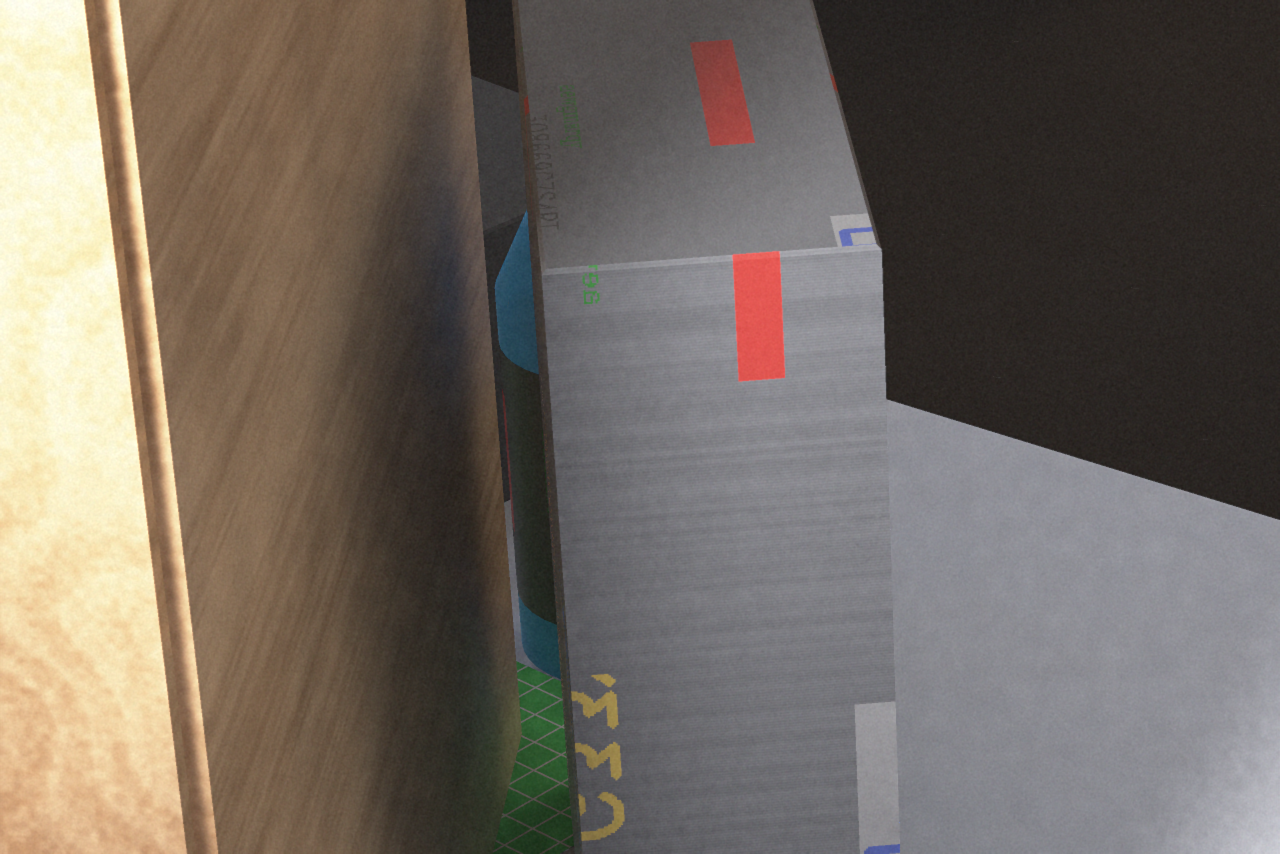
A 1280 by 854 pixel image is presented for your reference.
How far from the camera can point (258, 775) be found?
2.261 ft

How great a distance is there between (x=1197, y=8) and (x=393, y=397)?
10.300 ft

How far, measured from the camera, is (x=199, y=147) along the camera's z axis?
25.44 inches

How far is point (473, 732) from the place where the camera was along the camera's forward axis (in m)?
0.914

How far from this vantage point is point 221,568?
0.661 m

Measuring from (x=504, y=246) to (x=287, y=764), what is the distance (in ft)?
1.194

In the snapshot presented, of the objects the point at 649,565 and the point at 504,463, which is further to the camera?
the point at 504,463

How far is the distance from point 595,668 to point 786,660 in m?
0.034

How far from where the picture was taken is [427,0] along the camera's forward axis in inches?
33.68

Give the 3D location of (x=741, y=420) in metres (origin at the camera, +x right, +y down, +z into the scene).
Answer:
(0.018, -0.001, 0.740)

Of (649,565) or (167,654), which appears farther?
(649,565)

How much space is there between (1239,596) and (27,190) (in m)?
0.488

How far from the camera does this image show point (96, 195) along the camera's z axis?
1.978 feet

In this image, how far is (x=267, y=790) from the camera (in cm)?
69.6

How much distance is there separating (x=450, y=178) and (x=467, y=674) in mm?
107

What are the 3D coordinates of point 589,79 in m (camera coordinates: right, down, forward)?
(-0.010, -0.066, 0.800)

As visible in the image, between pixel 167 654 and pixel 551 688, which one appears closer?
pixel 167 654

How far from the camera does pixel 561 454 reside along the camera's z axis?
74.0 cm

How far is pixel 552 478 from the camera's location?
0.802m

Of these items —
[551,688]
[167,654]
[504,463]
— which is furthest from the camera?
[504,463]

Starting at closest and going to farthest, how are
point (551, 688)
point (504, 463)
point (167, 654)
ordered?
point (167, 654) < point (551, 688) < point (504, 463)

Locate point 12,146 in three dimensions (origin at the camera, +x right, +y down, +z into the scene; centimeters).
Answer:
(-8.9, -4.0, 60.1)

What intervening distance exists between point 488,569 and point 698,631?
0.600ft
